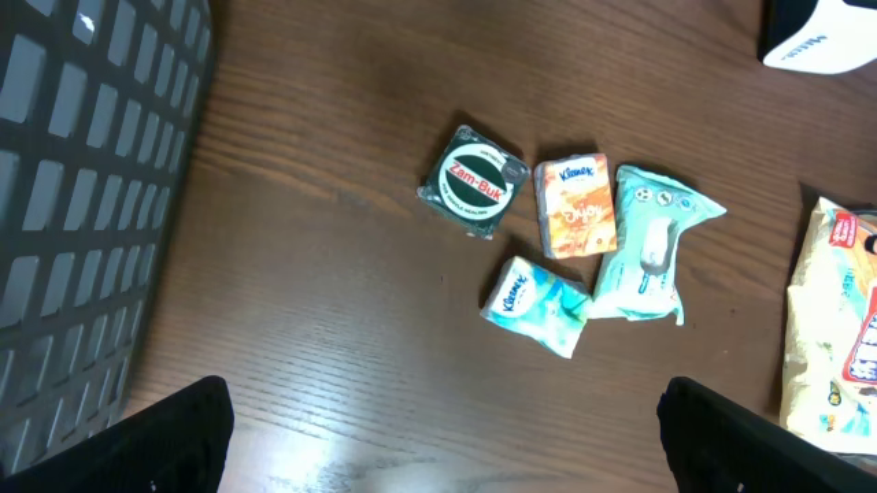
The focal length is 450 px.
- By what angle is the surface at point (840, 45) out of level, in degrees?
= 82
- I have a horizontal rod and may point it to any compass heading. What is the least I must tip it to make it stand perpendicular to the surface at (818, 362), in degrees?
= 86
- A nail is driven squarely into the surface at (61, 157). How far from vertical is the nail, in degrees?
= 82
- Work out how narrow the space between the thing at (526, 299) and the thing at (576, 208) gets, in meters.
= 0.013
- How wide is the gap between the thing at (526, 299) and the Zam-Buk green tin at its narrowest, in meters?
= 0.021
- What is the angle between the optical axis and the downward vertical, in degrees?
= 8
